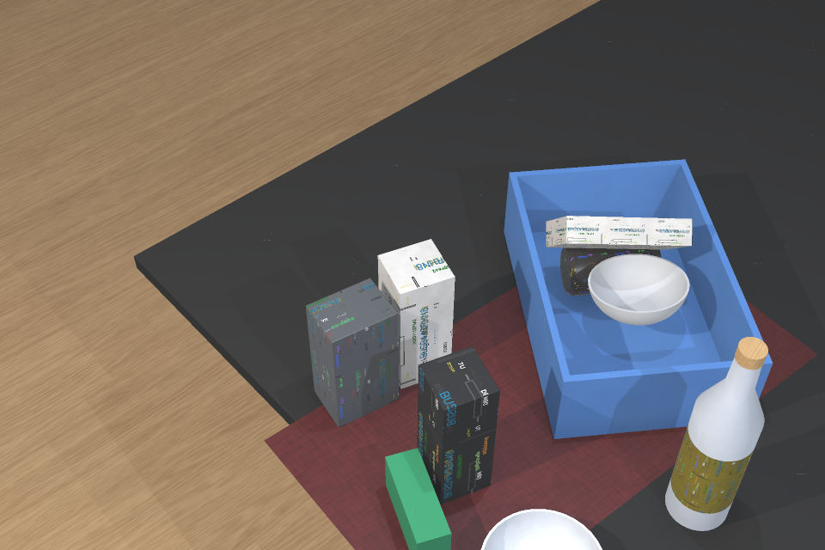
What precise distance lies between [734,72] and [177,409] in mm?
1267

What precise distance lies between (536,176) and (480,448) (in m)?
0.461

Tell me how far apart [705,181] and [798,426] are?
47.3 centimetres

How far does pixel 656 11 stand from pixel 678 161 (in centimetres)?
58.5

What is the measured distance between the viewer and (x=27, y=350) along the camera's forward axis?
2.346m

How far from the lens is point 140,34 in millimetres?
3141

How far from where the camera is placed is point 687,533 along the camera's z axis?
130.9cm

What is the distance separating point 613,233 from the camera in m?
1.423

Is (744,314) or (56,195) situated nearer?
(744,314)

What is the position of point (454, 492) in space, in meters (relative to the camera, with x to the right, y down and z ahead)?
(0.051, 0.265, 1.326)

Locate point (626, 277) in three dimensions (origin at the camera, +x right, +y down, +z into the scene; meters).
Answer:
(0.296, 0.003, 1.514)

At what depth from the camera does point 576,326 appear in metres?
1.525

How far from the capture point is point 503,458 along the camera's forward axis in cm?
138.0

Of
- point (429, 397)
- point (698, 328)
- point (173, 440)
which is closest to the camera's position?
point (429, 397)

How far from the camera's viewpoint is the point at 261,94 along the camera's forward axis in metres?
2.954

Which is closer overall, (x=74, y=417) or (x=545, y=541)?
(x=545, y=541)

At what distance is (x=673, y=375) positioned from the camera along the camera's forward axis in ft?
4.359

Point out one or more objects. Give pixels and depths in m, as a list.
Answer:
- bowl (638,288): 1.510 m
